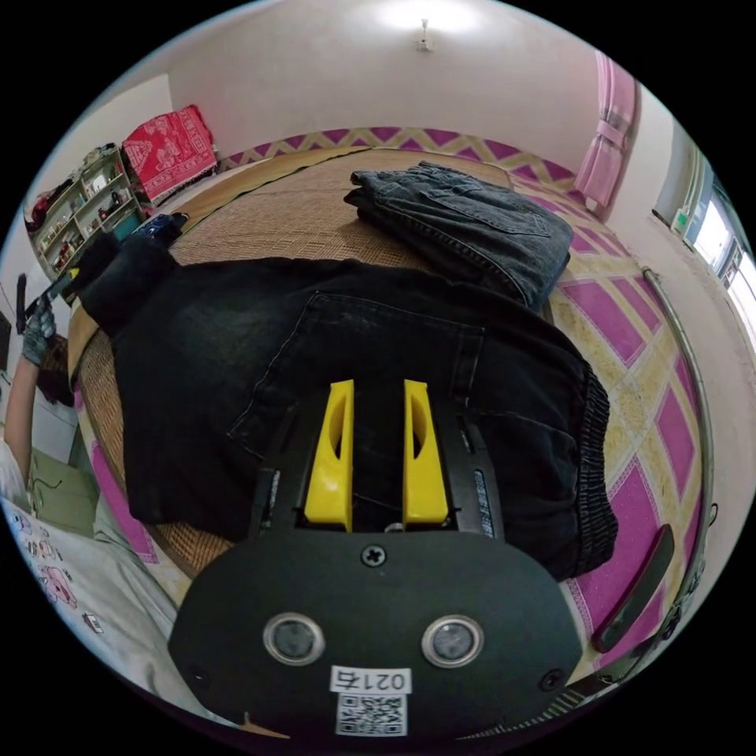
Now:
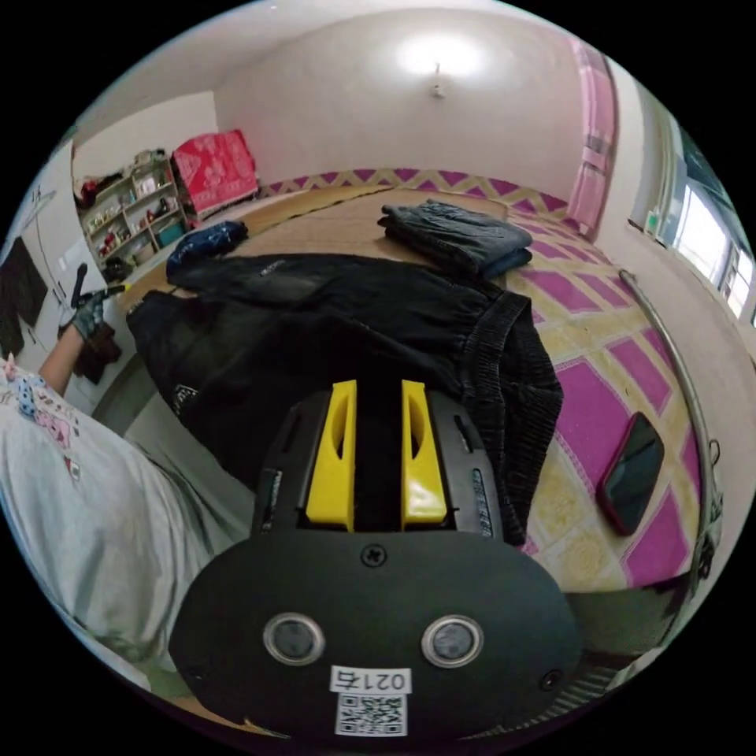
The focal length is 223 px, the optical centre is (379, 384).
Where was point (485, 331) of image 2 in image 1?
[542, 492]
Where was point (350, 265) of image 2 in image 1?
[296, 293]
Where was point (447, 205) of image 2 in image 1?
[451, 171]
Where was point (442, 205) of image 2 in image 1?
[444, 170]
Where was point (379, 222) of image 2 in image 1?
[348, 198]
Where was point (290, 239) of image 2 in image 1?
[226, 232]
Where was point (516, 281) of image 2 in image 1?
[562, 310]
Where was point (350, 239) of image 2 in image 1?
[305, 228]
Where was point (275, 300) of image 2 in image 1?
[180, 385]
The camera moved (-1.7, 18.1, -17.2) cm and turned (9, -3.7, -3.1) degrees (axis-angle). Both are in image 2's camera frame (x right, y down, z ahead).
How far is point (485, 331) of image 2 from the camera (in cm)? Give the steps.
Same point in image 1: (542, 492)
Lens distortion: too large to triangulate
Depth: about 28.1 cm
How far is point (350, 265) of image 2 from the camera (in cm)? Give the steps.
Same point in image 1: (296, 293)
Lens distortion: too large to triangulate
Depth: about 44.0 cm
